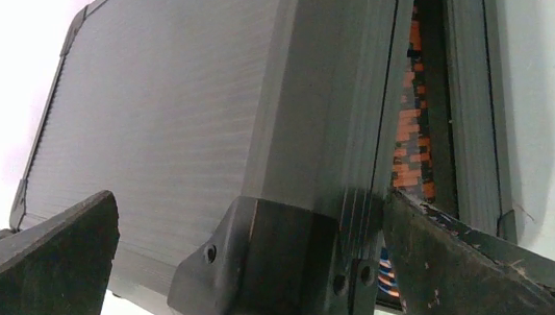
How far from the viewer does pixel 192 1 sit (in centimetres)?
23.8

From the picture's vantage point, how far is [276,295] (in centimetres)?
12.0

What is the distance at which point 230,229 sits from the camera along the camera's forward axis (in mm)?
132

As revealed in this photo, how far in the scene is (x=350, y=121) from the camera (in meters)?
0.135

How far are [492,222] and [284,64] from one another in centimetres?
12.8

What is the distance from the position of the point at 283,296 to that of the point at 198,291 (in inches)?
1.19

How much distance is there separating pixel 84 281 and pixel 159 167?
3.65 inches

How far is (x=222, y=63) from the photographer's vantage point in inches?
7.43

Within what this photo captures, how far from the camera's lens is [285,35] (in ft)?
0.469

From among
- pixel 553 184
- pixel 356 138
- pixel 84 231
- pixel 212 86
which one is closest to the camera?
pixel 84 231

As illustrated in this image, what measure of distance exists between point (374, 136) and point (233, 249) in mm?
56

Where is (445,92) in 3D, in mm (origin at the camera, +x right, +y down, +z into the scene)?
(70, -27, 191)

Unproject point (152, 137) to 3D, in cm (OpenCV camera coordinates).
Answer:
(-6.3, -1.0, 22.1)

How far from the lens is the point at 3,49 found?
1.940 feet

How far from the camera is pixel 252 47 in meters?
0.174

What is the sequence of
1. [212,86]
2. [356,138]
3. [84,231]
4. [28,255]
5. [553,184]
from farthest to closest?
[553,184], [212,86], [356,138], [84,231], [28,255]

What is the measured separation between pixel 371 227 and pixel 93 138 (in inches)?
8.77

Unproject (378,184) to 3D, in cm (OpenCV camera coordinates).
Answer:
(3.1, 0.8, 14.3)

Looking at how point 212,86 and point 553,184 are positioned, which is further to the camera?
point 553,184

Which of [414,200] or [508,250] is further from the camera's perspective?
[414,200]

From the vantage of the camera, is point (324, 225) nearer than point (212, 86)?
Yes

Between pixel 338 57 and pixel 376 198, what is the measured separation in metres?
0.045

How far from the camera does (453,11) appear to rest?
19.0 cm
